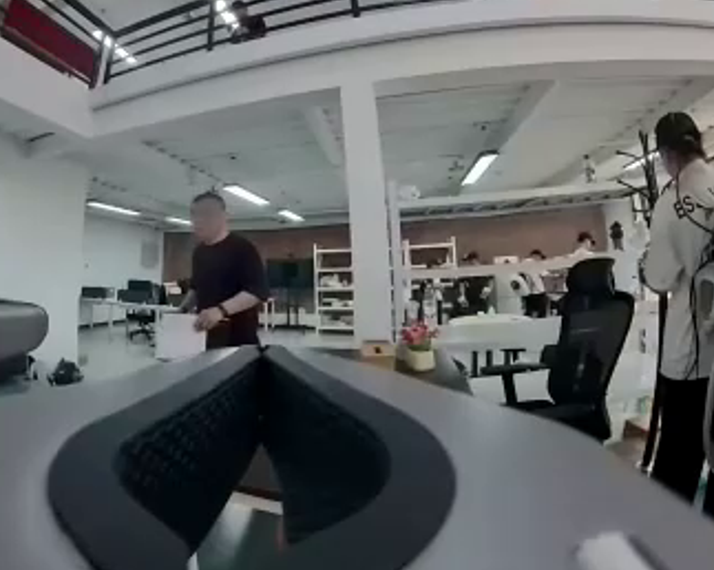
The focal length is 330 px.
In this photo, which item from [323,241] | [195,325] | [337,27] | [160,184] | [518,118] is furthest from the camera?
[323,241]

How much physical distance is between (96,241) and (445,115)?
5.349 meters

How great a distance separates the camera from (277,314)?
20.476 feet

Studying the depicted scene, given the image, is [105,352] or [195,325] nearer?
[195,325]

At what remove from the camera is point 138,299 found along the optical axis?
15.445 feet

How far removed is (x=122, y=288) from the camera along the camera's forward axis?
4.750m

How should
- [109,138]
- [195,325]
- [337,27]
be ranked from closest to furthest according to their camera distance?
[195,325] < [337,27] < [109,138]

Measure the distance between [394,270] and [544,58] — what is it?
1547 mm

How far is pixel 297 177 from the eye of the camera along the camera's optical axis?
4331mm

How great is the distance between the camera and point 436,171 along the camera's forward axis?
13.633 ft

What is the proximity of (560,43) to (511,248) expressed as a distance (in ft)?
14.036

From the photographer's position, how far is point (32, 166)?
7.553 ft

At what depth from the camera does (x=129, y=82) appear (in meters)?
1.797

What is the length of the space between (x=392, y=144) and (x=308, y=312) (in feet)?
12.085

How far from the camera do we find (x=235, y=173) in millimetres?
3987

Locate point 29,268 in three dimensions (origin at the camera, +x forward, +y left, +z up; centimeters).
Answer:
(248.5, 338.5, -4.7)

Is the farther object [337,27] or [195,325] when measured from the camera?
[337,27]

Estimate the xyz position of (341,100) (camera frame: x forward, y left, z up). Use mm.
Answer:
(1767, 53, 1075)

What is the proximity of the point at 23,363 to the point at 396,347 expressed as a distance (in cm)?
315.1

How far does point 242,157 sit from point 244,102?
1.760 metres

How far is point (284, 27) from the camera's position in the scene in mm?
1975

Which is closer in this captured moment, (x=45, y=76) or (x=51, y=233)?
(x=45, y=76)

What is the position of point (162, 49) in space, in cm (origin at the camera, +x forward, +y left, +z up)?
(212.1, 169.1, 207.9)
